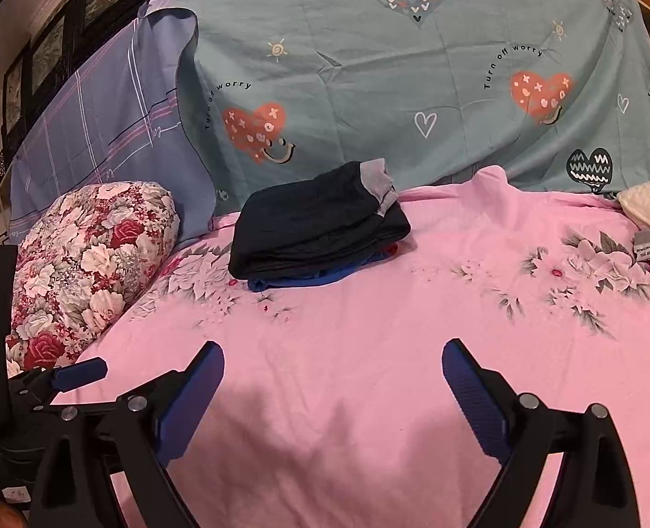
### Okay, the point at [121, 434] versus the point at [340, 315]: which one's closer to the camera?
point at [121, 434]

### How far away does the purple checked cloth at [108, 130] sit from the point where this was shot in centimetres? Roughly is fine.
54

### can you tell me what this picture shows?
a folded pile of dark clothes sits on pink floral bedding, with a floral cushion to the left, patterned cloths behind and black gripper jaws in the foreground.

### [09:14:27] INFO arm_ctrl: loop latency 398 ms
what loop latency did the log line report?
the log line reported a loop latency of 398 ms.

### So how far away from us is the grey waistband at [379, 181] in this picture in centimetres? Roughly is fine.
34

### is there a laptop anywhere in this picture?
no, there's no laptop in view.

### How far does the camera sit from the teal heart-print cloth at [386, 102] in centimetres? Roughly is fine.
46

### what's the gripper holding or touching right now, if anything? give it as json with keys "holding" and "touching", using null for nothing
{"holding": null, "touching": null}

